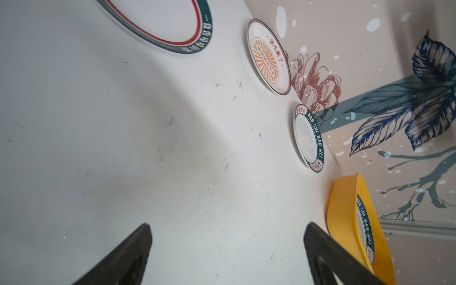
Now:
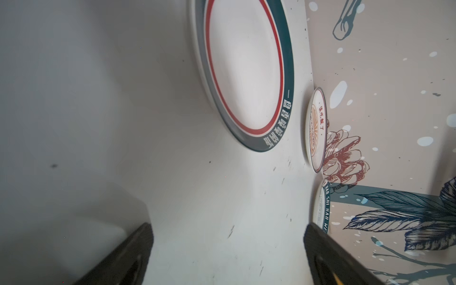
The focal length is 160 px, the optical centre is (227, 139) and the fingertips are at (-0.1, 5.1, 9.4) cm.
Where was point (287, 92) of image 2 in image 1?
[205, 16]
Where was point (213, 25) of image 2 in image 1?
out of view
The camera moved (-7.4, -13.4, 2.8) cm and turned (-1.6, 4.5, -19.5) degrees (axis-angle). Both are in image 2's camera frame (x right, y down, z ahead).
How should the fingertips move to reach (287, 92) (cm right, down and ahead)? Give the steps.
Same point in image 1: (205, 16)
Lens distortion: small, but non-square pixels can throw off triangulation
Estimated depth ~ 22.5 cm
Right of the camera ~ 8.5 cm
Down from the camera ~ -6.2 cm
From the fingertips = (right, down, depth) - fingertips = (8.5, -6.2, 22.5) - (-0.1, 5.1, 9.4) = (8.6, -11.3, 13.1) cm
Between the fingers? no
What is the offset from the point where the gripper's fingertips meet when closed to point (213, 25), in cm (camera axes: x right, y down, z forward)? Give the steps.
Same point in image 1: out of view, so can't triangulate
Estimated depth ~ 12.0 cm
Right of the camera ~ -1.0 cm
Down from the camera ~ -8.0 cm
From the fingertips = (right, down, depth) - fingertips = (-1.0, -8.0, 12.0) - (-0.1, 5.1, 9.4) = (-0.9, -13.1, 2.6) cm
Between the fingers? no
